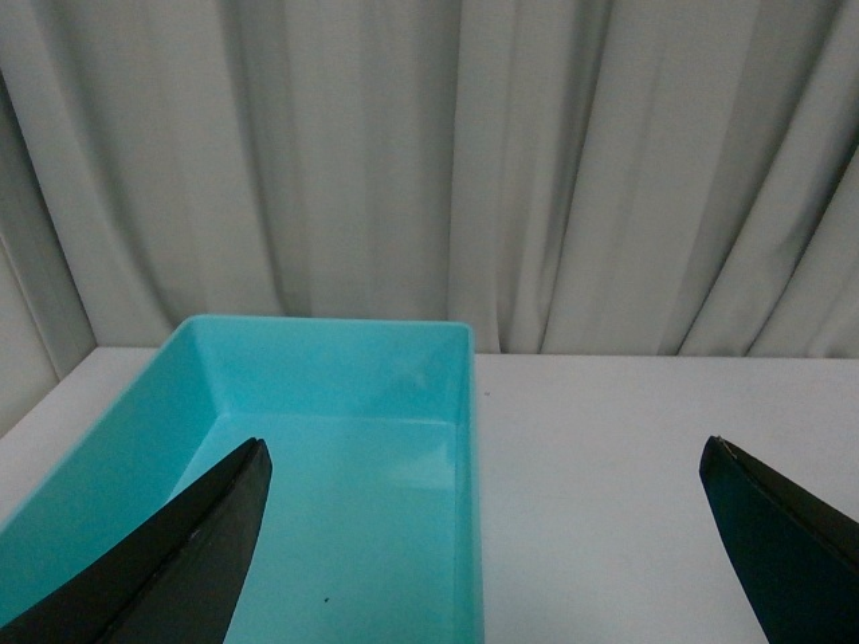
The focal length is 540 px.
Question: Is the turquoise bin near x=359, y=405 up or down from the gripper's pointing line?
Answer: Down

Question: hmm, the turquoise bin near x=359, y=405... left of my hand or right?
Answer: Left

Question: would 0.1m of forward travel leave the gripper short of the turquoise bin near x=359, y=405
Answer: Yes

